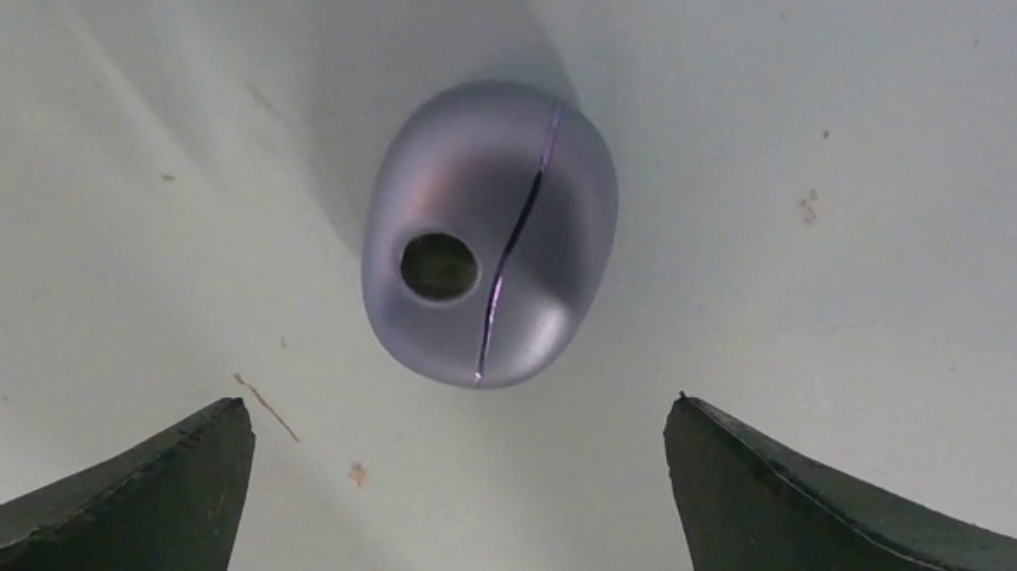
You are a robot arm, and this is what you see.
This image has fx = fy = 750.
The width across the grey-purple oval charging case at pixel column 493, row 212 works out to 4.6 cm.
